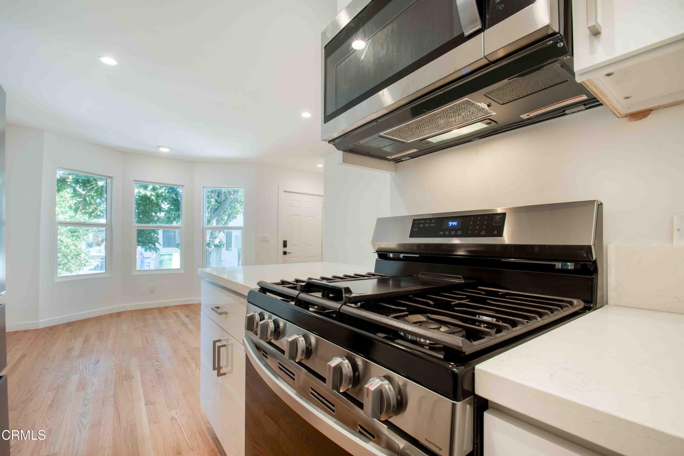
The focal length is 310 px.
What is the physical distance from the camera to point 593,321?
65cm

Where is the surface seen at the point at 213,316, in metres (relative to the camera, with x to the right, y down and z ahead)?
(-0.63, 0.44, 1.54)

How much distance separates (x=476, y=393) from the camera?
42 cm

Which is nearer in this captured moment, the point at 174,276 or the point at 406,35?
the point at 406,35

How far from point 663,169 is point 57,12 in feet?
10.1

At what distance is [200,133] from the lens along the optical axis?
4086 millimetres

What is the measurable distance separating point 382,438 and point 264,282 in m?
0.65

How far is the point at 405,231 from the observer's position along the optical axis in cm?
129

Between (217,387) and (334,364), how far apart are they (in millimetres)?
1198

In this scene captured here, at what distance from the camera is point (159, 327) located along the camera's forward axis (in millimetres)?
3986

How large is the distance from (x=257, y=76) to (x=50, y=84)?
1.88 meters

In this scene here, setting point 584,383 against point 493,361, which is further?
point 493,361

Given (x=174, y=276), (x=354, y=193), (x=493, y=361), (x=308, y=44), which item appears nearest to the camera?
(x=493, y=361)

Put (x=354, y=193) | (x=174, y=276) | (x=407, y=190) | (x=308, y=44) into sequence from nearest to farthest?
(x=407, y=190) < (x=308, y=44) < (x=354, y=193) < (x=174, y=276)

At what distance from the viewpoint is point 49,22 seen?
2.03 metres

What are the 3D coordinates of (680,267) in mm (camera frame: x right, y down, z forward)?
(793, 93, 729)

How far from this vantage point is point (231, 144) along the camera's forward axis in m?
4.57

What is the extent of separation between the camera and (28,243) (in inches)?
149

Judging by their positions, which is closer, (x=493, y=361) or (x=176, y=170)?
(x=493, y=361)

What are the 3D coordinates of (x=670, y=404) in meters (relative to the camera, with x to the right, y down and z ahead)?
(0.34, 0.18, 0.32)

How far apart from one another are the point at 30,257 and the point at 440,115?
5.03m

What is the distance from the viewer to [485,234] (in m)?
1.01

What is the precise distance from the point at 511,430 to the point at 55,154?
5.46 meters
